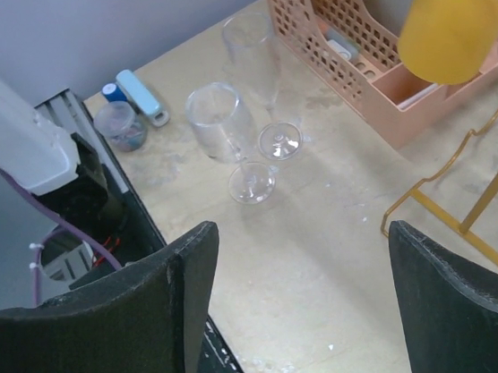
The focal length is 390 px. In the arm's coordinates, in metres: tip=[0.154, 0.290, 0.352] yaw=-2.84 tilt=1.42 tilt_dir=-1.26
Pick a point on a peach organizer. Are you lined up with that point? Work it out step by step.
Peach organizer: at (359, 83)
Spot straight below the gripper: (340, 348)
Gap right in the image: about 0.045 m
Gap up in the image: about 0.330 m
Image right, in the arm's axes = (cos(yaw), sin(yaw)) = (cos(-2.84), sin(-2.84)) = (-0.955, -0.297)
Image up, in the arm's axes = (-sin(yaw), cos(yaw)) = (0.297, -0.955)
Move = gap right * image right + gap up * image up = 0.045 * (-0.955, -0.297) + 0.330 * (0.297, -0.955) = (0.055, -0.329) m
New position = tip + move = (0.154, 0.290) + (0.055, -0.329) = (0.209, -0.039) m
Distance to move = sqrt(0.055^2 + (-0.329)^2) = 0.334 m
Lined up (within 0.02 m)? 0.334 >= 0.02, so no
